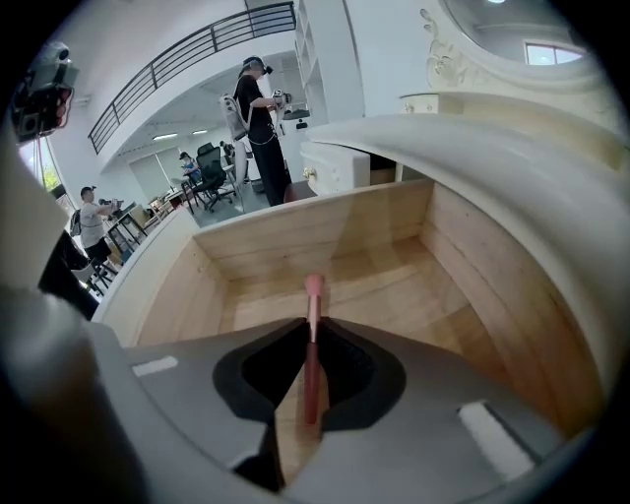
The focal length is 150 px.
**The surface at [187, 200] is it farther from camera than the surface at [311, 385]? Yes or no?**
yes

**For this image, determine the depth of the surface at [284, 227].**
about 13.4 centimeters

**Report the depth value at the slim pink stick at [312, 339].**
about 10.3 centimeters

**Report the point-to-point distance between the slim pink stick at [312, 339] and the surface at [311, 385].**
about 3.8 centimeters

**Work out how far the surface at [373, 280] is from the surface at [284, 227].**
about 10.0 centimeters

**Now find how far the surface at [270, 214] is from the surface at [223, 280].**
about 9.8 centimeters

